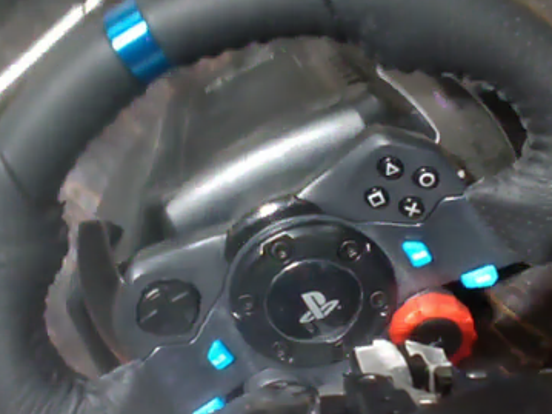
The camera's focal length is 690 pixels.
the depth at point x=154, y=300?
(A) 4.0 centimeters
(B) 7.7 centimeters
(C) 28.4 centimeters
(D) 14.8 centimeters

C

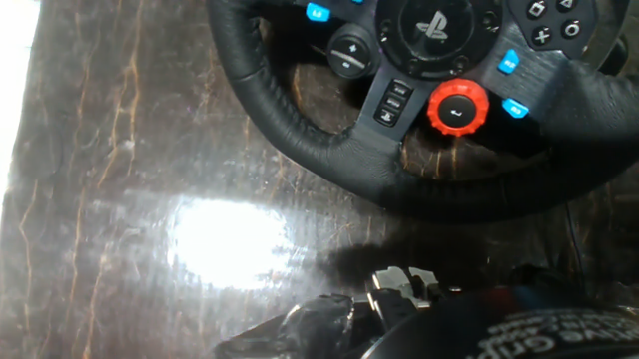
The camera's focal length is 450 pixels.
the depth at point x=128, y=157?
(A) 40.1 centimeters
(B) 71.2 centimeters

A

